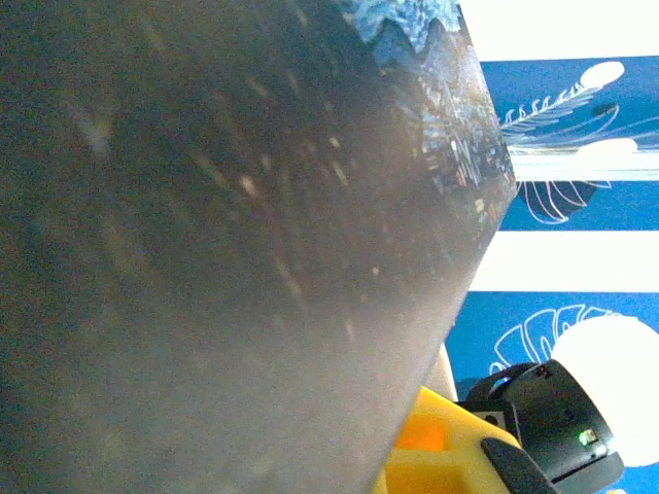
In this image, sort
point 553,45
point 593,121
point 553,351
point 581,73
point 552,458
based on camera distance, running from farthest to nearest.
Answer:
1. point 553,351
2. point 593,121
3. point 581,73
4. point 553,45
5. point 552,458

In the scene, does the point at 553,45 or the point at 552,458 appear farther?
the point at 553,45

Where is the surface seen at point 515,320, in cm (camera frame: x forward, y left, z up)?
(72.1, -33.1, -13.6)

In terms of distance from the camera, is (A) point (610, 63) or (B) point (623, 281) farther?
(B) point (623, 281)

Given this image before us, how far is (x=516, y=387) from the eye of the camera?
0.24 m

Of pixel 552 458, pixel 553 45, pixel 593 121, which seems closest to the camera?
pixel 552 458

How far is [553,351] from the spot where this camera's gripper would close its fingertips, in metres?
0.74

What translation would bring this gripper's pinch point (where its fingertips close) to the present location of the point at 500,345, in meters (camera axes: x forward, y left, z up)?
(0.619, -0.300, -0.143)

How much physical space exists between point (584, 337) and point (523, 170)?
323 mm

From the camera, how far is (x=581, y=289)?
728 mm

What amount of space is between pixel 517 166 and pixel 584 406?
2.084 ft

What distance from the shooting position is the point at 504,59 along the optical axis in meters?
0.51

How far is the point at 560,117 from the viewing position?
636 millimetres

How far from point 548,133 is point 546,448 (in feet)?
1.98

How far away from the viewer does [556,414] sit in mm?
224

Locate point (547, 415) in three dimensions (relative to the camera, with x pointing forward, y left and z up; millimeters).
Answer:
(226, -122, -96)

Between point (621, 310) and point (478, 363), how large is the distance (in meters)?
0.28

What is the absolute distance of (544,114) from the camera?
2.058 ft

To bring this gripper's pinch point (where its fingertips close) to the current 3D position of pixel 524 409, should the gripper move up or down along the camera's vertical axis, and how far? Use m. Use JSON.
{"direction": "down", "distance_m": 0.060}

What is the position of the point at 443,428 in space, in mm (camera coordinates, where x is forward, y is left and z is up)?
(66, -19, -30)

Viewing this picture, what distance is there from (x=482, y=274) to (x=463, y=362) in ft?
0.54

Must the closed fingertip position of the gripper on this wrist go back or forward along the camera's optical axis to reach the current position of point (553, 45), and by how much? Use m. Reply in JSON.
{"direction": "forward", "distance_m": 0.392}

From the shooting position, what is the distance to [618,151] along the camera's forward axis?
0.74 meters

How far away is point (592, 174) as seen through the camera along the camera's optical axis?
77.3cm

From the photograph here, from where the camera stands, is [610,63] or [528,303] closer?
[610,63]

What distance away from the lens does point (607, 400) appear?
68.4cm

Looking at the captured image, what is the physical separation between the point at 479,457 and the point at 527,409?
0.20m
